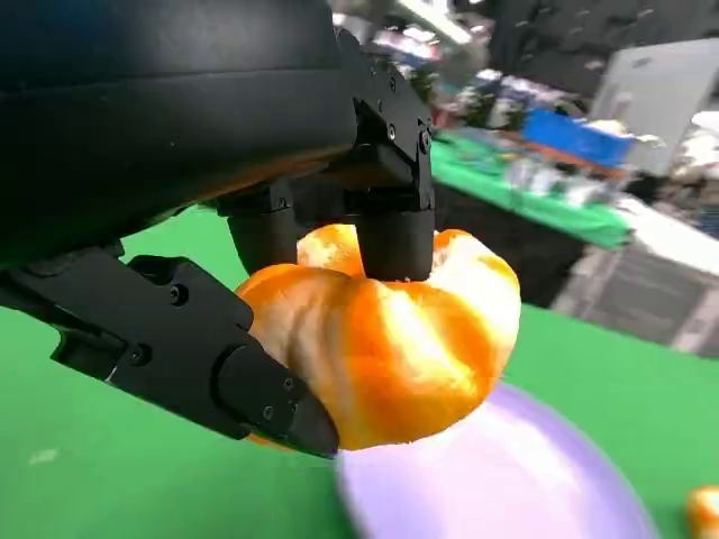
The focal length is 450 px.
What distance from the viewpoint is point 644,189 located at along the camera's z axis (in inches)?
189.72

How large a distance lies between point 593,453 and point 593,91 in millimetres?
2282

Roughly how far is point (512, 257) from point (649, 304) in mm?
393

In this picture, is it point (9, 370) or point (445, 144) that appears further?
point (445, 144)

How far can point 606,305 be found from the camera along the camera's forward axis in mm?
1102

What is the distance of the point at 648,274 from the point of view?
1063 mm

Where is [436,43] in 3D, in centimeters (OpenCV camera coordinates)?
(24.8, -80.1, 153.7)

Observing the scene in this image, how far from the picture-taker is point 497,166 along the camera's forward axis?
1.166 meters

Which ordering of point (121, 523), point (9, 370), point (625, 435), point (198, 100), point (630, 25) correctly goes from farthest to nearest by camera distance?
point (630, 25), point (625, 435), point (9, 370), point (121, 523), point (198, 100)

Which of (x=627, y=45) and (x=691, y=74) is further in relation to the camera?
(x=627, y=45)

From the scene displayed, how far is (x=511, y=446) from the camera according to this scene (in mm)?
322

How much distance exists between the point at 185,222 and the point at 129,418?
0.328m

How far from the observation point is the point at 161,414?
0.879ft

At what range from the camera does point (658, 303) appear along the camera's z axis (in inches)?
43.06

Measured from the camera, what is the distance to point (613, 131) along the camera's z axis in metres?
1.038

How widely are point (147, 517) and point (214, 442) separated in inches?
2.15

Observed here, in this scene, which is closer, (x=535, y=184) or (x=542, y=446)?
(x=542, y=446)

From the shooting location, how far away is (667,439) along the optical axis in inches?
15.70

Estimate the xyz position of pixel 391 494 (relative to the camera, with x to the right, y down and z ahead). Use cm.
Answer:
(1.5, 13.0, 25.5)

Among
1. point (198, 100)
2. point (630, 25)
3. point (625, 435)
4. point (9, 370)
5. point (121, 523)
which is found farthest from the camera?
point (630, 25)

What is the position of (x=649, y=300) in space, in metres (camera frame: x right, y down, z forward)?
(0.708, 0.073, 1.092)

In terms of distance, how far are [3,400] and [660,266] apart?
4.003ft

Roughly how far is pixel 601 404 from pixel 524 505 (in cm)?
19.3
